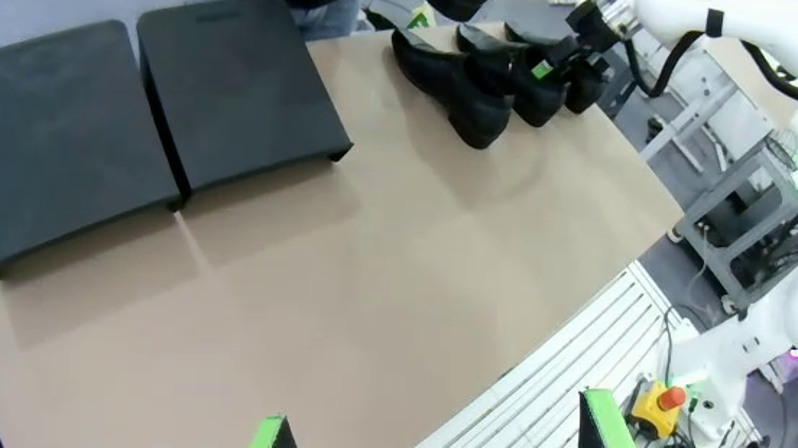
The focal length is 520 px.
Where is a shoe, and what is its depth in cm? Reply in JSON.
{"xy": [451, 77], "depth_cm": 77.5}
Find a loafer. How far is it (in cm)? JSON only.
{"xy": [538, 97], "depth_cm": 89.7}
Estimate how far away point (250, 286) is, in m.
0.55
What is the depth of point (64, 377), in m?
0.41
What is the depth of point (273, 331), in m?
0.54
